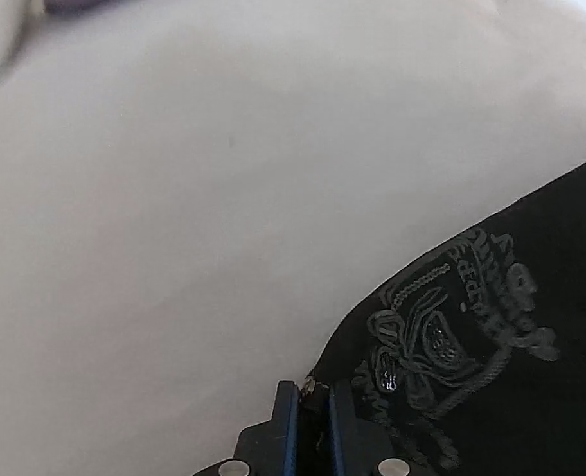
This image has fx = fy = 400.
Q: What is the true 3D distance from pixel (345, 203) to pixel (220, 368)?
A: 0.10 m.
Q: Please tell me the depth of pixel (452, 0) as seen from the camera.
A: 0.43 m.
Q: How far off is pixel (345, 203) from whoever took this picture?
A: 0.21 m.
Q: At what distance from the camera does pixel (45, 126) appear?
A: 0.29 m.
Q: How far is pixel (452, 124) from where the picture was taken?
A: 0.25 m.
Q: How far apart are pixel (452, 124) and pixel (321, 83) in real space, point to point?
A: 0.10 m.
